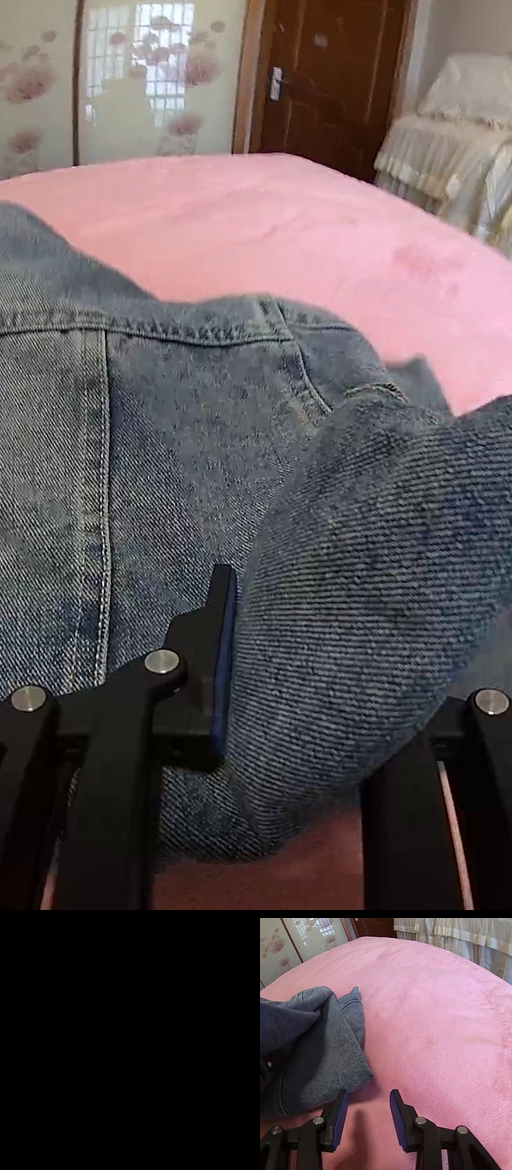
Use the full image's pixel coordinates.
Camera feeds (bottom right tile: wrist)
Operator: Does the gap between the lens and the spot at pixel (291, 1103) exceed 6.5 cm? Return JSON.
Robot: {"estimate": true}
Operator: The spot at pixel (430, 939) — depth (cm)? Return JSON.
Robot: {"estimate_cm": 91.1}
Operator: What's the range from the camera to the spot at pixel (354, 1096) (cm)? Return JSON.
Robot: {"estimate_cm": 13.9}
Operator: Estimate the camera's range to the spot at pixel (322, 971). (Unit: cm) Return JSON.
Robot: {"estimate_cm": 50.8}
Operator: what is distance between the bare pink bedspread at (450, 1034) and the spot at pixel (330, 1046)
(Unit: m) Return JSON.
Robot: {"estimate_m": 0.147}
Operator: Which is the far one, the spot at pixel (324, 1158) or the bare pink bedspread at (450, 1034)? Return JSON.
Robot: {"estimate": "bare pink bedspread at (450, 1034)"}
